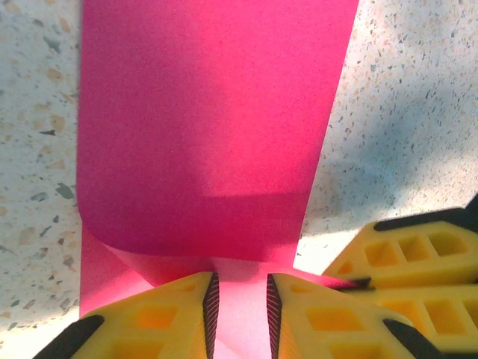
Check whether the end effector's approach axis comes within 20 mm of the paper seen at (x=202, y=134). Write 1 for yes and 0 for no.
0
Measured only along the gripper's pointing direction, how far away from the fingertips is the paper seen at (x=202, y=134) in mm?
Looks like 25 mm.
